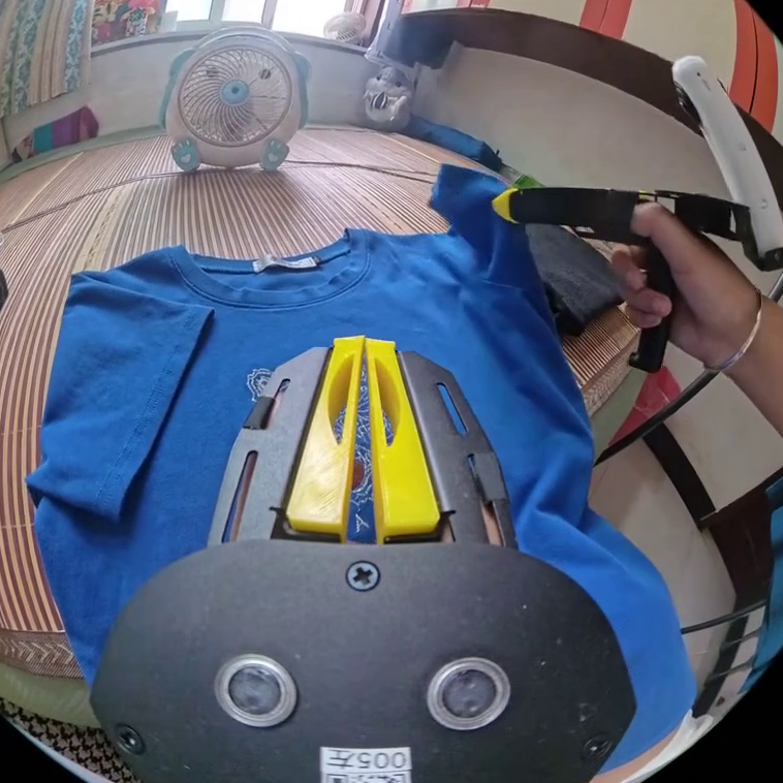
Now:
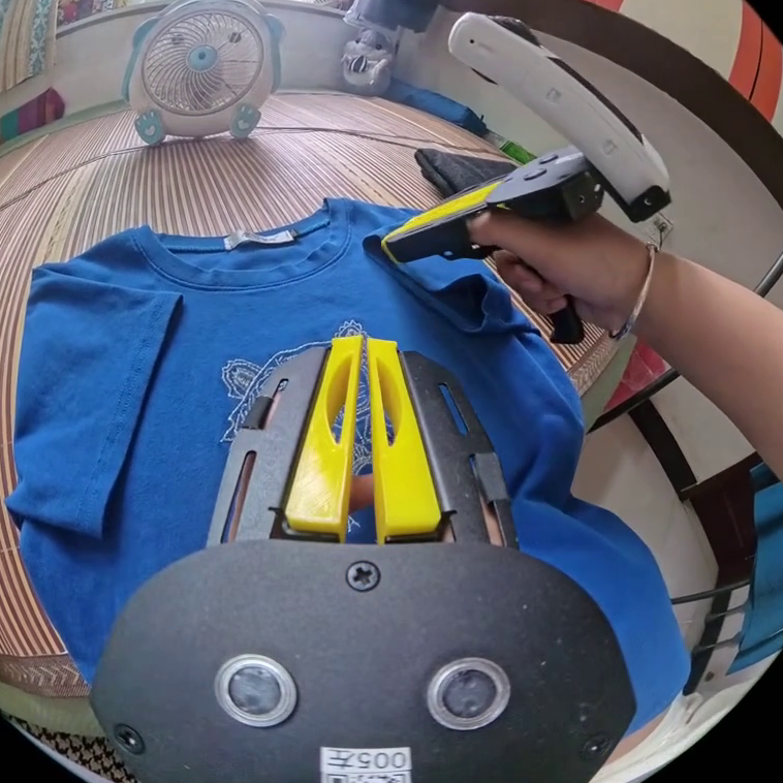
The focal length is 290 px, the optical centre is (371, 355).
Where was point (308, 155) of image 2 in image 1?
[332, 188]
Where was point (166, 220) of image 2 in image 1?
[201, 242]
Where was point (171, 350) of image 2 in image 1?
[202, 357]
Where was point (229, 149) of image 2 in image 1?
[260, 180]
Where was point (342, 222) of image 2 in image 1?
[362, 251]
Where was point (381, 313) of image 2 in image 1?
[395, 332]
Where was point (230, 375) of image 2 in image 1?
[255, 382]
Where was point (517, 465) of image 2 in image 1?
[525, 476]
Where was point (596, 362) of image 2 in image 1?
[606, 383]
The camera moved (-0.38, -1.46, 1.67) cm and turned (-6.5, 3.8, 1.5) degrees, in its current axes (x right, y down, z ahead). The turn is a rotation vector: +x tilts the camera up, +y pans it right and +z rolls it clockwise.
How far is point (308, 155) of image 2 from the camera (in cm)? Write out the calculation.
Same point in image 1: (332, 188)
Lens distortion: too large to triangulate
Estimated depth ≈ 43.7 cm
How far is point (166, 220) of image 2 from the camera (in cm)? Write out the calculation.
Same point in image 1: (201, 242)
Lens distortion: too large to triangulate
Estimated depth ≈ 26.1 cm
